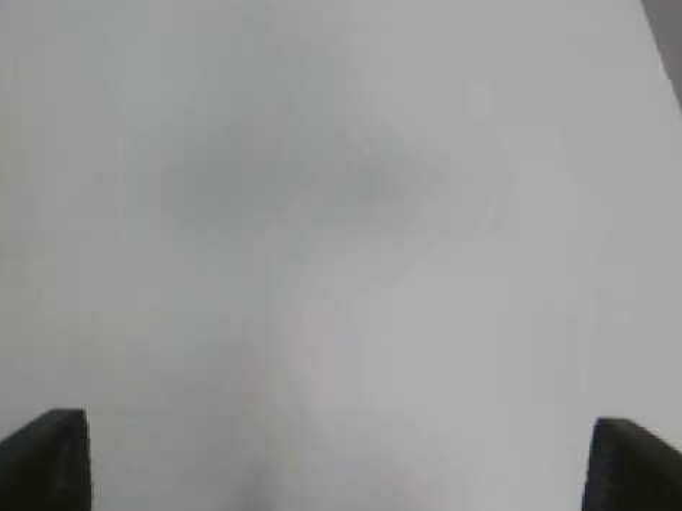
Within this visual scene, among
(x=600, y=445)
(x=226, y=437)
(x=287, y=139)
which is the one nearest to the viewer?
(x=600, y=445)

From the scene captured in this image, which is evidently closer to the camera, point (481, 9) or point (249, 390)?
point (249, 390)

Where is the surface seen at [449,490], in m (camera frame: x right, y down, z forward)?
(0.047, 0.102, 0.321)

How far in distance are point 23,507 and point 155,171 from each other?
0.331 m

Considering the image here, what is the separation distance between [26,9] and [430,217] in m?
0.291

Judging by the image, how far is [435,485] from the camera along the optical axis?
322 mm

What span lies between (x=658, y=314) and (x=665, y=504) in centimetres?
29.1

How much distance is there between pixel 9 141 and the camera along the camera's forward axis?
422 mm

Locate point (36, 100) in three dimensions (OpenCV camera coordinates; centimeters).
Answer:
(-17.6, -9.0, 43.6)

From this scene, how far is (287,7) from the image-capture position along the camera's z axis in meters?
0.477

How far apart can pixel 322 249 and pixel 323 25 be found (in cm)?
16.3

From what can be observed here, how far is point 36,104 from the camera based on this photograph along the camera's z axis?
435 millimetres

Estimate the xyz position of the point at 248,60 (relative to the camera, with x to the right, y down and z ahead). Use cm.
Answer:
(-5.6, -11.8, 45.2)

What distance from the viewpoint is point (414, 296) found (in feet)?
1.219

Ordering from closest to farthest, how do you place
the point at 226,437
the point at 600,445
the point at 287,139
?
1. the point at 600,445
2. the point at 226,437
3. the point at 287,139

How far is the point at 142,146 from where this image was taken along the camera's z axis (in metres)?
0.420

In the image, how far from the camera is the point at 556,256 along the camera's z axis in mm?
382

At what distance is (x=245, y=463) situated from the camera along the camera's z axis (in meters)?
0.329

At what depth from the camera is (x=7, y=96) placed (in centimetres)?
43.8

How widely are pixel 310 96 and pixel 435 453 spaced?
22.1 centimetres

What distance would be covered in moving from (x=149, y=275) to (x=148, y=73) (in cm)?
13.8

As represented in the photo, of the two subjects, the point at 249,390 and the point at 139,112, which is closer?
the point at 249,390
